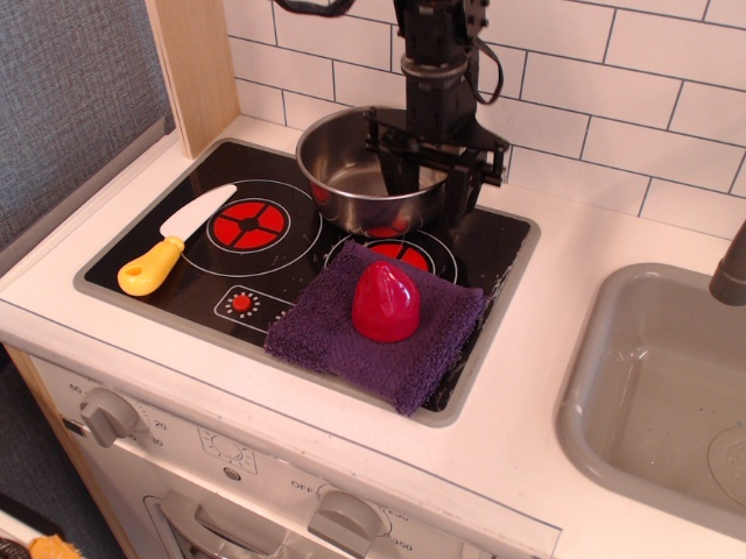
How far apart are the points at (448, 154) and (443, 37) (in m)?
0.082
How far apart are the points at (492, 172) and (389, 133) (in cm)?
7.8
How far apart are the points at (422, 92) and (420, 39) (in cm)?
3.3
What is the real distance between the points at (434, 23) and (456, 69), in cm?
3.0
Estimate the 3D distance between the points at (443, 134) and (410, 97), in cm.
3.1
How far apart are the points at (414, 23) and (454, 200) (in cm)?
11.6
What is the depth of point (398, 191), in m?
0.496
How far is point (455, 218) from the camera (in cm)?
47.7
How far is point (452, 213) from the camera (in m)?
0.476
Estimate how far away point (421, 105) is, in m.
0.444
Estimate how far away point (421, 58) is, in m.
0.425
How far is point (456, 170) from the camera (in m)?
0.453
